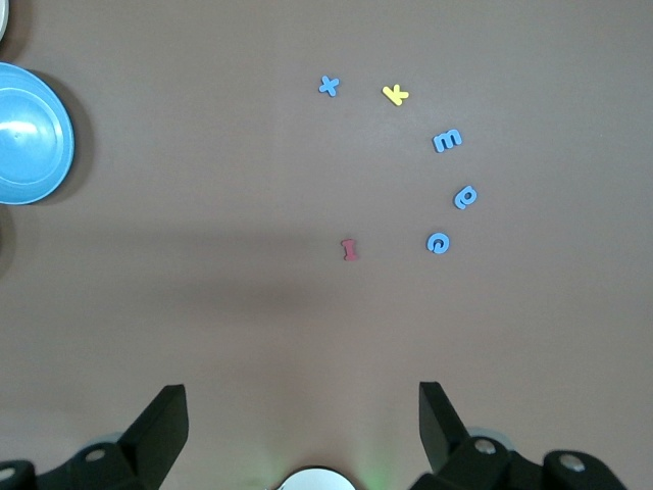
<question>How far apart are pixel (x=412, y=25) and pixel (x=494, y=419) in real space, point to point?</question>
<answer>Around 62.8 centimeters.</answer>
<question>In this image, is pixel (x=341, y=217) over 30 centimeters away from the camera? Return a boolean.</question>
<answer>True</answer>
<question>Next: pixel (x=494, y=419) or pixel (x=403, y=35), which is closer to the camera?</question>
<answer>Pixel (x=403, y=35).</answer>
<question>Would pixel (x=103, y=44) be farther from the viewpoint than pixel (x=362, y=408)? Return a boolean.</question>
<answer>False</answer>
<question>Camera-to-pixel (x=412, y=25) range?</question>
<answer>Around 54.5 centimeters.</answer>
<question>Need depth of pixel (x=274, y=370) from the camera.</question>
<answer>Around 65.1 centimeters.</answer>
